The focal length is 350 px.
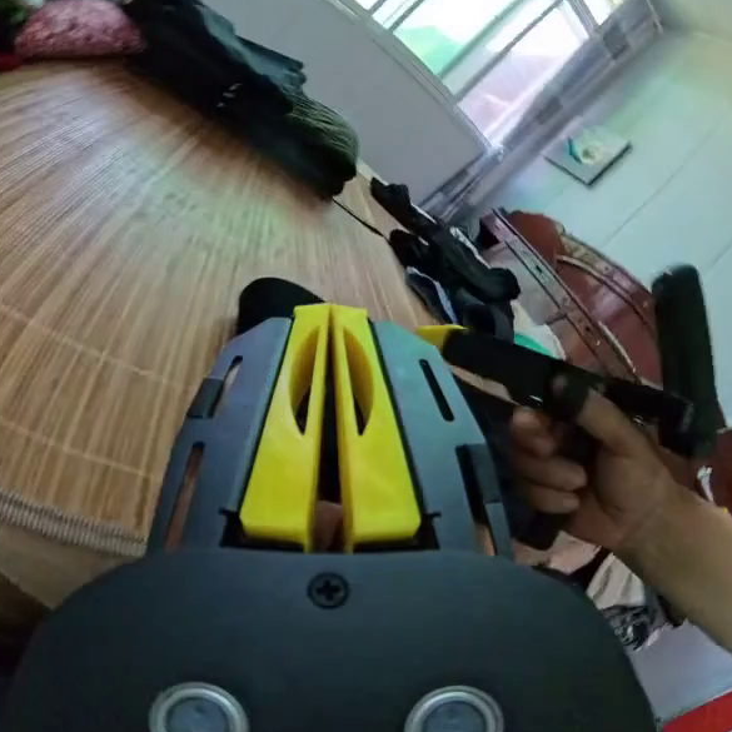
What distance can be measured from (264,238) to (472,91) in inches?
98.72

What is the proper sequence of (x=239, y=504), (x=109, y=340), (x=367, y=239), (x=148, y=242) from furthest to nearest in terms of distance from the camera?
(x=367, y=239), (x=148, y=242), (x=109, y=340), (x=239, y=504)

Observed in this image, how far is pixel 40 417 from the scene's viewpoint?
5.51 inches

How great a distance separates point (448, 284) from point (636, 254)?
4.987 ft

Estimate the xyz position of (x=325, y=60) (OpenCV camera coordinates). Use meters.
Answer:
(-0.193, -1.796, 1.582)

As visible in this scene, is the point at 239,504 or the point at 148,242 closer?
the point at 239,504

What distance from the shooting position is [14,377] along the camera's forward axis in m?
0.14

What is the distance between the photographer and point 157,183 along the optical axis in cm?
32.3

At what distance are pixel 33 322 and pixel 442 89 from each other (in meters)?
2.58

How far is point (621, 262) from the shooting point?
165.3 centimetres

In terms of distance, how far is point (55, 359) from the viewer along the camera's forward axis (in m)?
0.16

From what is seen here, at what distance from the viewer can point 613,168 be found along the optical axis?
1.77m

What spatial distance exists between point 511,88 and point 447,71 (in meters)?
0.54

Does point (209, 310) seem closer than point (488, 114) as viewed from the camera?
Yes

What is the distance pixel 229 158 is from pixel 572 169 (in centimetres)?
245.4

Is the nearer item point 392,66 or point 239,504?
point 239,504

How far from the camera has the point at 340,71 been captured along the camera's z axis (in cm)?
165.1

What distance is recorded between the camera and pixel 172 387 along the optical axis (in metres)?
0.22

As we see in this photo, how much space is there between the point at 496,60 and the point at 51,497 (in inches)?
115.74

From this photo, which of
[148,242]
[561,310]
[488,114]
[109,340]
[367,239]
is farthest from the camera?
[488,114]

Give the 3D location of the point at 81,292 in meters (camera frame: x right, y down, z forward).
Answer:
(-0.201, -0.047, 0.195)

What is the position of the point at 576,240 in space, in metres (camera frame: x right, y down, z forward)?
(1.307, -0.712, 1.874)

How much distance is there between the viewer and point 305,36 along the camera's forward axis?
1443mm
